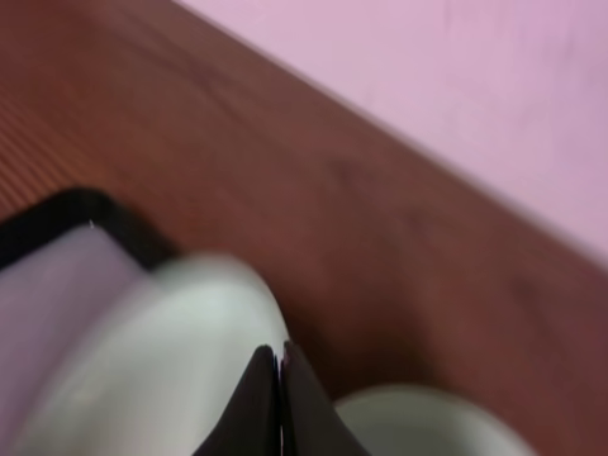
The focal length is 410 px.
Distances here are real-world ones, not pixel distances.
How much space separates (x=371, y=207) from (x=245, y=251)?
13.6cm

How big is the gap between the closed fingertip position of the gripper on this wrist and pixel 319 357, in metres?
0.210

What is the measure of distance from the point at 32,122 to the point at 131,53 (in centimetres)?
14.7

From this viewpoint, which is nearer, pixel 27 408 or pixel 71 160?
pixel 27 408

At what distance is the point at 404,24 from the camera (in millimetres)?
393

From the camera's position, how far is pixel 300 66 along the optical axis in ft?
1.607

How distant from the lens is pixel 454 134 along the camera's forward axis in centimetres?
43.3

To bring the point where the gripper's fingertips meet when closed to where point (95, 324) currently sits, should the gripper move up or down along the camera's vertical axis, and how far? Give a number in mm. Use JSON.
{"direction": "down", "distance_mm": 31}

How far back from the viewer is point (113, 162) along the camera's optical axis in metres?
0.352

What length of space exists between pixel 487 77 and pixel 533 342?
0.232m

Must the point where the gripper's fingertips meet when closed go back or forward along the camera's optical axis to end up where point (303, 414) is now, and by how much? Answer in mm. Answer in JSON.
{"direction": "back", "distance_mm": 32}

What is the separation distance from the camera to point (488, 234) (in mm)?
415

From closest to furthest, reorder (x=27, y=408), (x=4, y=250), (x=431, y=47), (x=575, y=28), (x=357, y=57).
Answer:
1. (x=27, y=408)
2. (x=4, y=250)
3. (x=575, y=28)
4. (x=431, y=47)
5. (x=357, y=57)

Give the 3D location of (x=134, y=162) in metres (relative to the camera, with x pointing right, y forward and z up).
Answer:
(-0.152, 0.358, 0.059)

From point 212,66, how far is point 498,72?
0.298m

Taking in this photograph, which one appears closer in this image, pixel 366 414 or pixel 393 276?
pixel 366 414

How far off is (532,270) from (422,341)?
0.491 feet

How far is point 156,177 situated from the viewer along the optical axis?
35.3 centimetres

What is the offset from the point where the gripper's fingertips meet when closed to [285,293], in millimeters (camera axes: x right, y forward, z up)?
(-6, 224, -16)

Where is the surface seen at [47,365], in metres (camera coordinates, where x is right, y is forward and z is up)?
(-0.160, 0.241, -0.086)

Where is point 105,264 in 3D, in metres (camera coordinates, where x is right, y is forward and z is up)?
(-0.146, 0.291, -0.027)

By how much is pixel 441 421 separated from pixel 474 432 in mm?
20

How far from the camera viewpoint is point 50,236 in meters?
0.283

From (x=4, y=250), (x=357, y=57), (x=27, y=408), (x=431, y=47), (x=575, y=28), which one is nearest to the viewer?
(x=27, y=408)

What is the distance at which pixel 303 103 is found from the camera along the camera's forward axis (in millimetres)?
469

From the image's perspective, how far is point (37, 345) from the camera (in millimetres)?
246
